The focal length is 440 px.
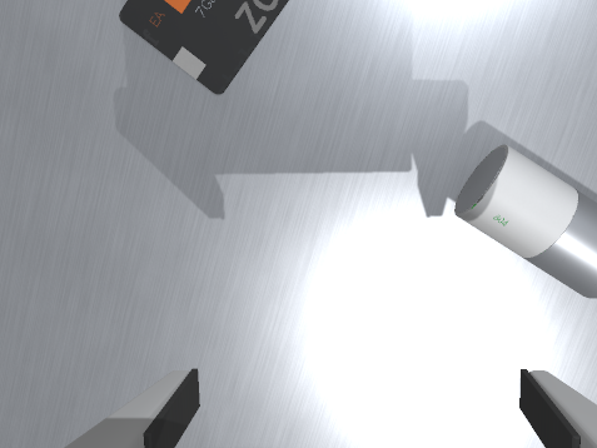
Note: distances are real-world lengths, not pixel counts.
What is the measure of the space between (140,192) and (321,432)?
13.8cm

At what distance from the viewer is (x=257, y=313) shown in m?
0.203

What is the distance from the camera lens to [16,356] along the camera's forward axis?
0.222 metres

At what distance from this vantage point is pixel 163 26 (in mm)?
185

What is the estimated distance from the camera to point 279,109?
0.185 meters

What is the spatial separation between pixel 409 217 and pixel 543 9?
10.0 centimetres

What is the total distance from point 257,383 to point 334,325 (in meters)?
0.046

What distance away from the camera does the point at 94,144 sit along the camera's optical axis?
0.653 feet

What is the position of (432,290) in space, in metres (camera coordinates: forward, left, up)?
(0.190, -0.060, -0.030)

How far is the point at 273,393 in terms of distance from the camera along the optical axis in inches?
8.23

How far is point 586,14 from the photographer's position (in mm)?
162

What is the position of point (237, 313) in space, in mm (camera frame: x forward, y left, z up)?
(204, 27, -41)

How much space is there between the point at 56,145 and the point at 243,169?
0.274ft

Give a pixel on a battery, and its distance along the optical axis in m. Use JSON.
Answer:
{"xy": [550, 224], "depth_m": 0.147}

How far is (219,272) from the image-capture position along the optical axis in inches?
7.95
